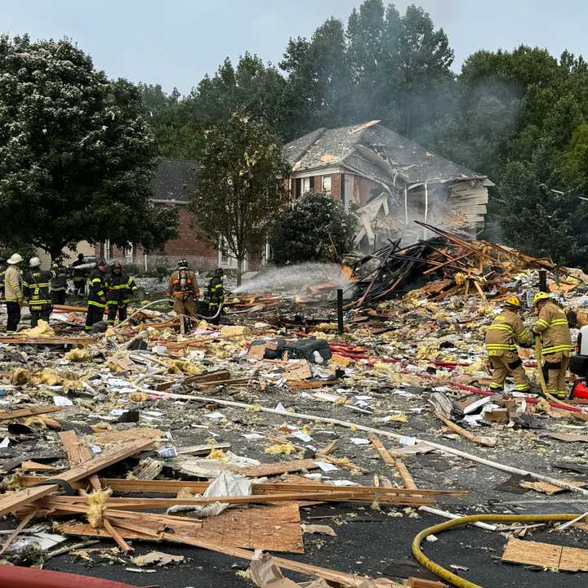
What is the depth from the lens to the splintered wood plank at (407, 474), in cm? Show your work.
Edges: (396, 459), (412, 489)
Actual size across the line of sight ≈ 29.0 cm
Size in the image = sqrt((412 - 396)^2 + (489 - 459)^2) = 34 px
Focal length ≈ 750 px
Distance from the camera = focal length * actual size / size in the image = 750 * 29.0 / 34 = 639.7 cm
